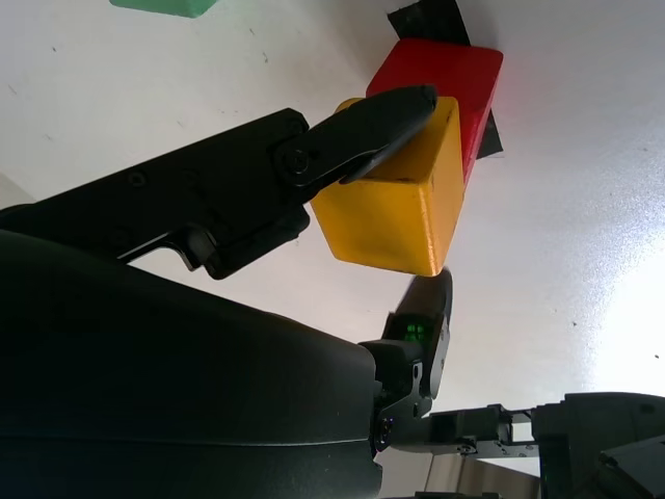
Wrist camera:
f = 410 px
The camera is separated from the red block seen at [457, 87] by 157 millimeters.
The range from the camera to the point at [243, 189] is 86 millimeters.
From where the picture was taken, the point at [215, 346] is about 63 millimeters away.
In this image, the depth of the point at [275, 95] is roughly 242 millimeters.
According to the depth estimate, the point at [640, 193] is 199 millimeters from the camera.
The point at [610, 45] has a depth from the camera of 157 millimeters.
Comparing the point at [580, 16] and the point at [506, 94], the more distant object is the point at [506, 94].
